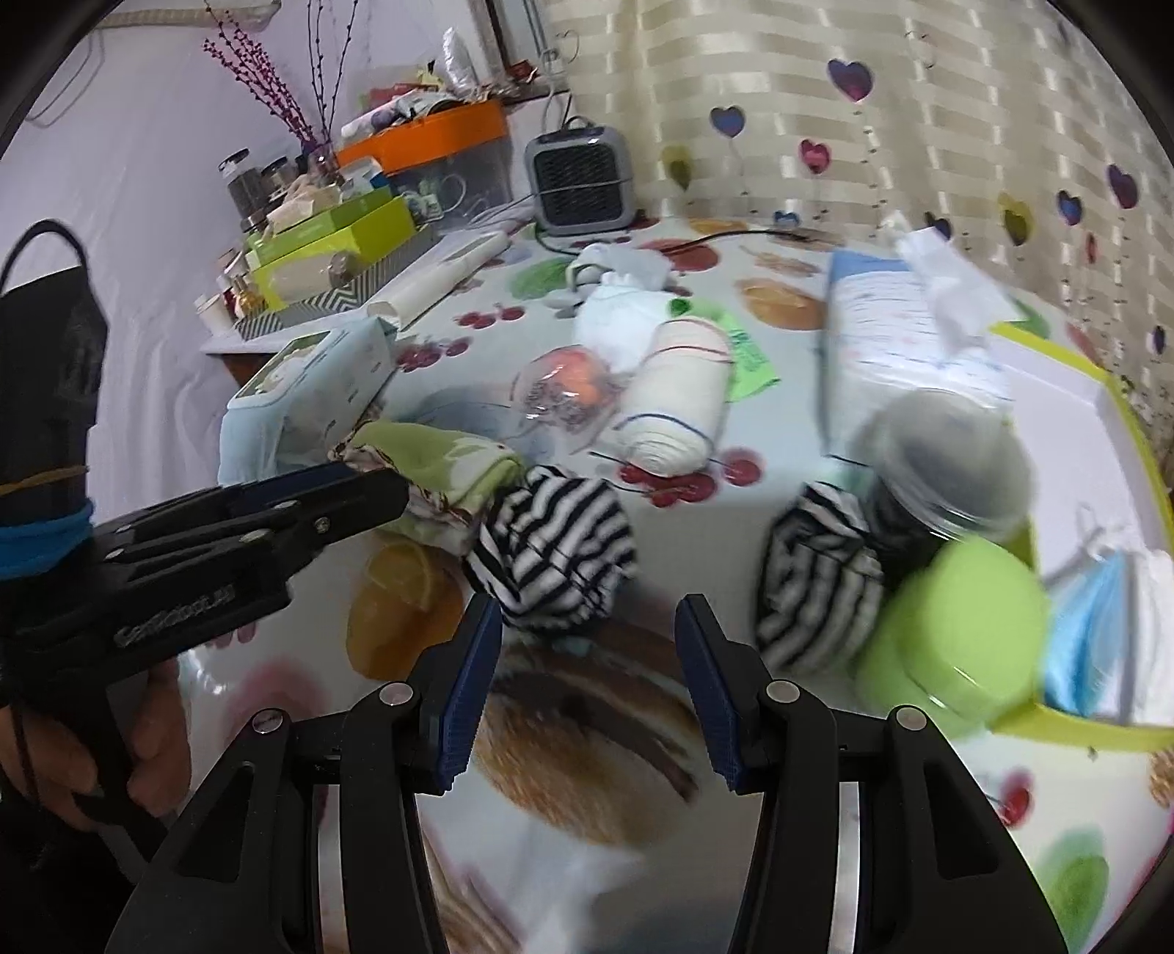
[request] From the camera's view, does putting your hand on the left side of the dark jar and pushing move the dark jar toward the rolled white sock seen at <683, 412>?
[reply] no
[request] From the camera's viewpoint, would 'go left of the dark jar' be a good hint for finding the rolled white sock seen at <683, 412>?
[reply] yes
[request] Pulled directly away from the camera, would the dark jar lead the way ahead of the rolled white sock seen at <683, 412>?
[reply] no
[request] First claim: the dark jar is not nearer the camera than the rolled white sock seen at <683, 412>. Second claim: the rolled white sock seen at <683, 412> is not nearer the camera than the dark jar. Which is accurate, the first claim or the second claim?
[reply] the second claim
